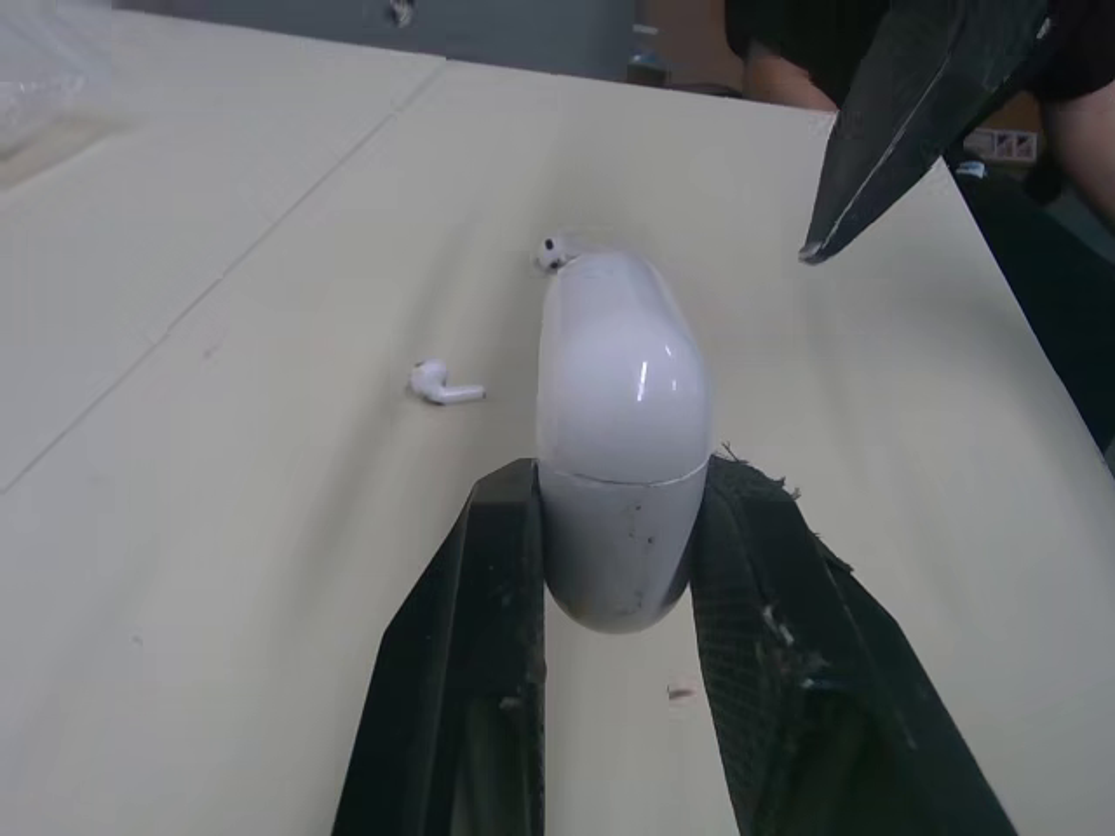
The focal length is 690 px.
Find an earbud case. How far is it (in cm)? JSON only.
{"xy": [621, 436], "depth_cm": 7.2}
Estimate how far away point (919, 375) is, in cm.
30.1
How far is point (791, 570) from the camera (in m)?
0.067
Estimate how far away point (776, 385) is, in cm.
28.7
